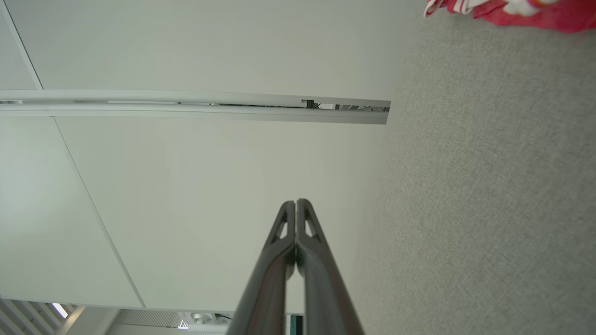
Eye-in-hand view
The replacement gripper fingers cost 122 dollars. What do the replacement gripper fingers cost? 122 dollars
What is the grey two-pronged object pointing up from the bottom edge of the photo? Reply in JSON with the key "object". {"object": "robot gripper"}
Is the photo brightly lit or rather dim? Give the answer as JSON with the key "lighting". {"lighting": "rather dim"}
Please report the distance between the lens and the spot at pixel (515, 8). Approx. 0.139m.
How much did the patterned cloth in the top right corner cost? Can't tell from a photo.
